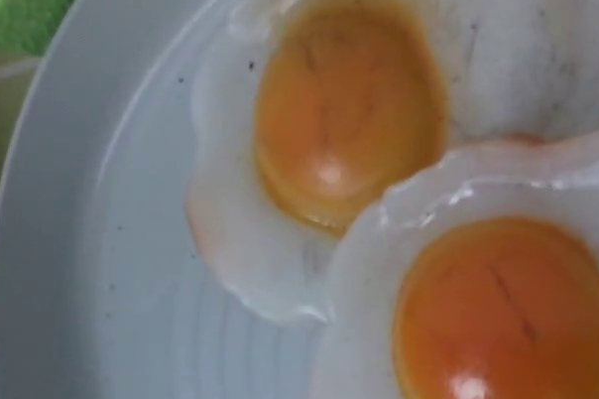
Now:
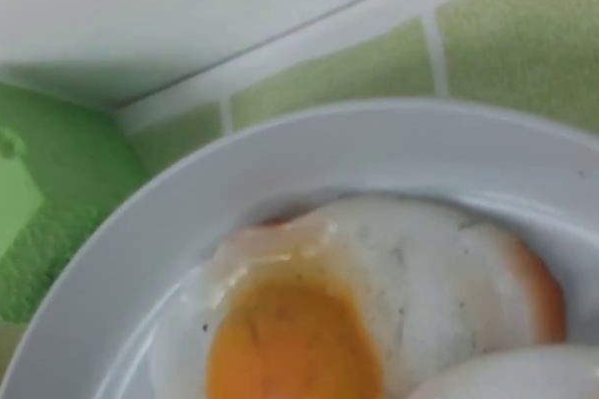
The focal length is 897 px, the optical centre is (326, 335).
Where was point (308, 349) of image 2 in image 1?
[366, 77]
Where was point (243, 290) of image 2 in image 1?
[294, 15]
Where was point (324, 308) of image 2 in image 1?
[386, 30]
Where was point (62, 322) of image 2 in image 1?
[93, 53]
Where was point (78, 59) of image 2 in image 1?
out of view
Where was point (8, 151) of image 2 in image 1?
out of view
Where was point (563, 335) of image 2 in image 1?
out of view
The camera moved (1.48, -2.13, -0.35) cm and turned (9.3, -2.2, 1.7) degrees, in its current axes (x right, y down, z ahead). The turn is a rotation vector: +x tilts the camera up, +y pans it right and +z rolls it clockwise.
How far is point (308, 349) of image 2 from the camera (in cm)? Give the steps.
Match in image 1: (366, 77)
Lens distortion: small
Without the rotation = (366, 77) rotated by (-9.3, 2.2, -1.7) degrees = (393, 227)
Disparity in y = 227 − 349 = -122 px
Pixels from centre = 227 − 335 = -108 px
Depth = (focal length × move down − pixels from centre × move ahead) ÷ disparity = (897 × (-2.13) − (-108) × (-0.35)) ÷ (-122) = (-1910.61 − 37.8) ÷ (-122) = -1948.41 ÷ (-122) = 16.0 cm
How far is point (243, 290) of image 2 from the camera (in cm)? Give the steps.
Match in image 1: (294, 15)
Lens distortion: small
Without the rotation = (294, 15) rotated by (-9.3, 2.2, -1.7) degrees = (322, 172)
Disparity in y = 172 − 290 = -118 px
Pixels from centre = 172 − 335 = -163 px
Depth = (focal length × move down − pixels from centre × move ahead) ÷ disparity = (897 × (-2.13) − (-163) × (-0.35)) ÷ (-118) = (-1910.61 − 57.05) ÷ (-118) = -1967.66 ÷ (-118) = 16.7 cm
